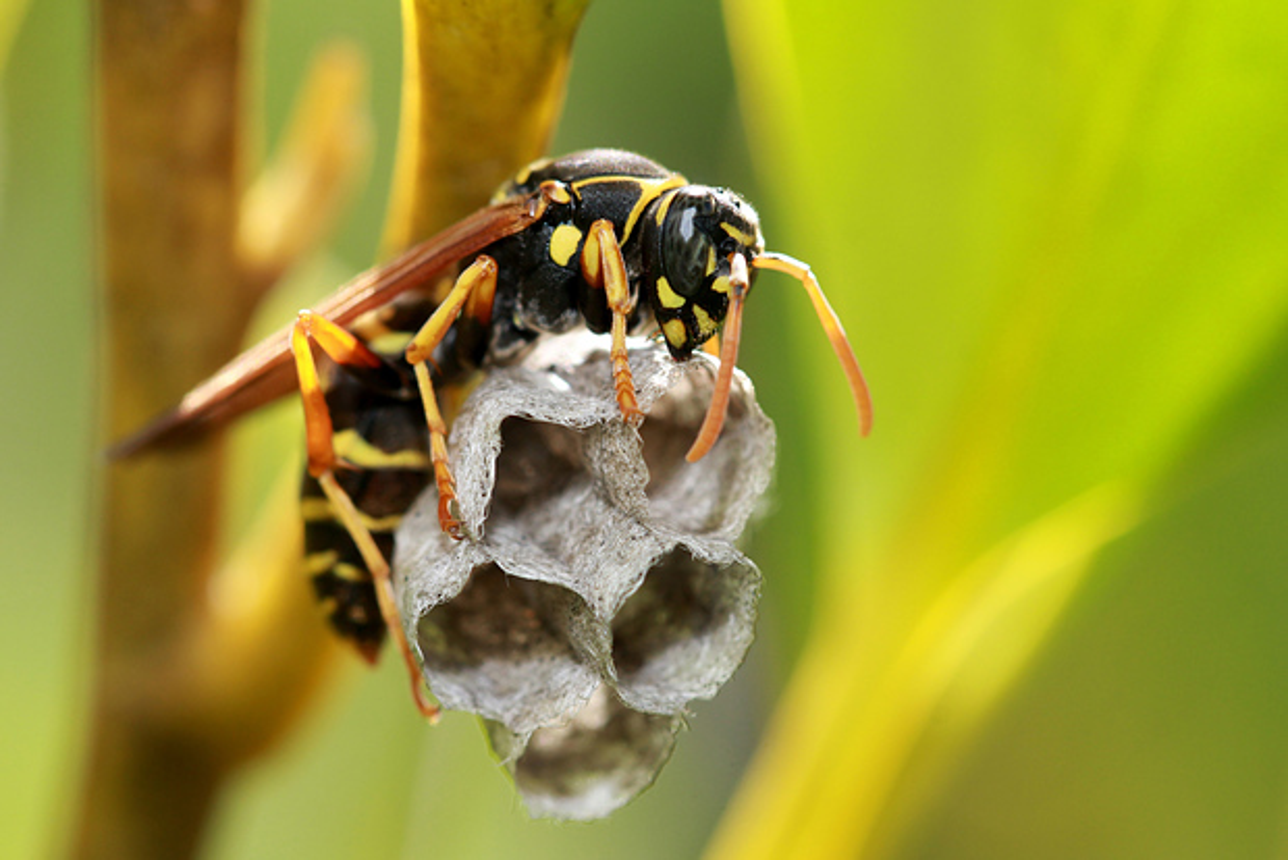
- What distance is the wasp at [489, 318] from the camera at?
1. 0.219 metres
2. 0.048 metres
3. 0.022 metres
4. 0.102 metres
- 2
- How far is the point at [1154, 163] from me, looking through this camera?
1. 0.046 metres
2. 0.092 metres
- 1
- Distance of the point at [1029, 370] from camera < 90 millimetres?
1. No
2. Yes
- 2
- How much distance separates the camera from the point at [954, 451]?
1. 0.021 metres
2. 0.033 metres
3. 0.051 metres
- 3
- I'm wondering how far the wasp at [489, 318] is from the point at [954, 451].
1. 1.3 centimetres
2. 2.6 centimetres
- 1
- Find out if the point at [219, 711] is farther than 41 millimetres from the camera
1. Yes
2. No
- 1
